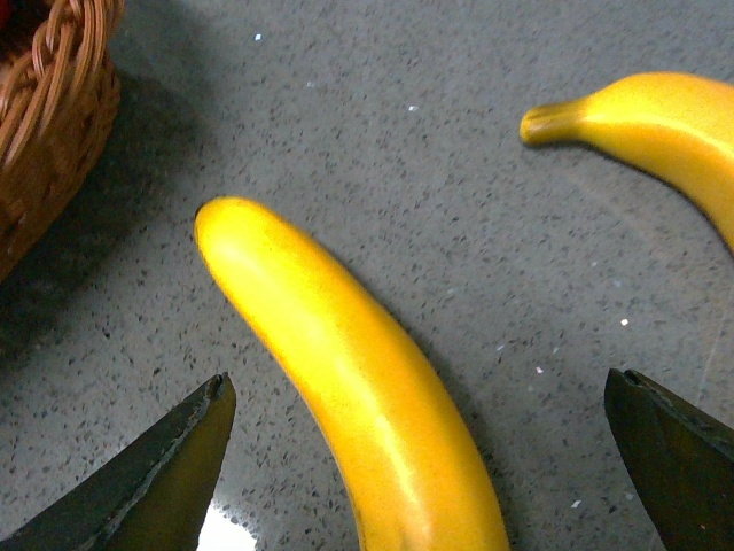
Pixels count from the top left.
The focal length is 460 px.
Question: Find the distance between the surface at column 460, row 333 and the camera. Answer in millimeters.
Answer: 170mm.

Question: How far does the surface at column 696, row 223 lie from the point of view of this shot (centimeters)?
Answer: 18.5cm.

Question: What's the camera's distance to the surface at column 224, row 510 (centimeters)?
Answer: 14.8cm.

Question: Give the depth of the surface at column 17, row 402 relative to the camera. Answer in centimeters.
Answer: 16.6cm.

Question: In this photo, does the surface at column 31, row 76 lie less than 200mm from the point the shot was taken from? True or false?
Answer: True.

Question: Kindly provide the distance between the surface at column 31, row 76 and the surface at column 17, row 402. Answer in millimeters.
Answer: 114mm.

